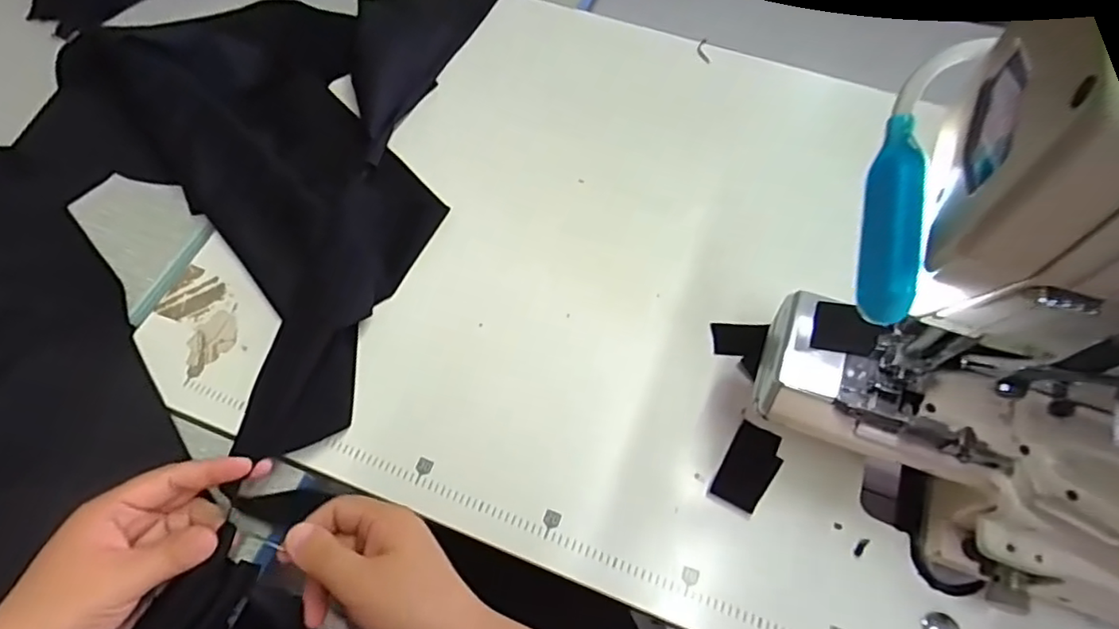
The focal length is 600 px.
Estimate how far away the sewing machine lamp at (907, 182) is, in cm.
24.1
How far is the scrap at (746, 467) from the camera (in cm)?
42.6
